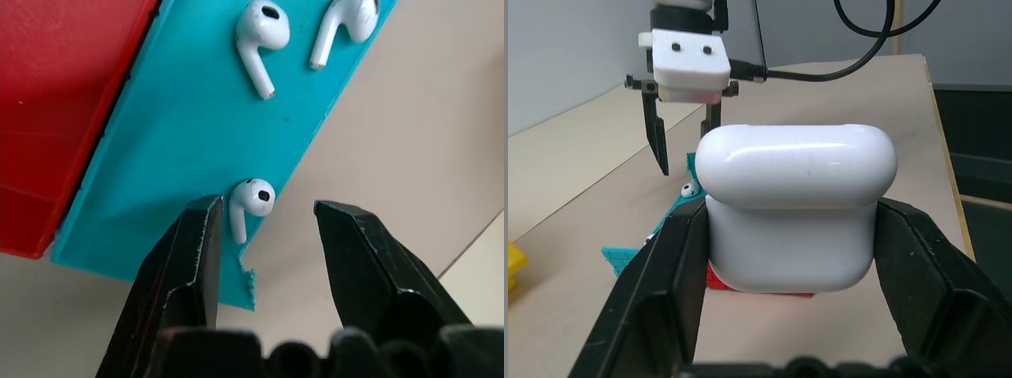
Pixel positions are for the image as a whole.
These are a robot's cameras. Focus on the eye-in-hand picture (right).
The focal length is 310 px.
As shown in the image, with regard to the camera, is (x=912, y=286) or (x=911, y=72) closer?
(x=912, y=286)

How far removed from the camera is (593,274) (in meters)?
0.23

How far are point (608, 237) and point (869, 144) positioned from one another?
258 mm

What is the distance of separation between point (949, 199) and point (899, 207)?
0.19 meters

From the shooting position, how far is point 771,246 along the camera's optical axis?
0.09 meters

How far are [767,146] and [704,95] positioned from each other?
0.444 feet

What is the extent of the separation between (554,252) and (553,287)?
0.05m

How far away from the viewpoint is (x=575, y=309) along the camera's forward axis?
0.677 ft

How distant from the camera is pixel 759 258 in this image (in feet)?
0.29

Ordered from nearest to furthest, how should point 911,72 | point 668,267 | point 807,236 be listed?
1. point 668,267
2. point 807,236
3. point 911,72

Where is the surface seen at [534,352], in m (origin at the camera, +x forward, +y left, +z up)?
(0.183, 0.135, -0.097)

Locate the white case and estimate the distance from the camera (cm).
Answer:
(795, 206), 7.8 cm

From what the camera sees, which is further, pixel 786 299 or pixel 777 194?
pixel 786 299

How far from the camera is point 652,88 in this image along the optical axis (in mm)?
236

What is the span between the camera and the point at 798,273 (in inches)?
3.50

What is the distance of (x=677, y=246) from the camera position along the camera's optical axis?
7.1 cm

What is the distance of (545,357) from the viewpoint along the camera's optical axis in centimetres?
17.9

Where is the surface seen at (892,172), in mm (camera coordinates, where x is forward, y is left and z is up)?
(74, -32, 4)
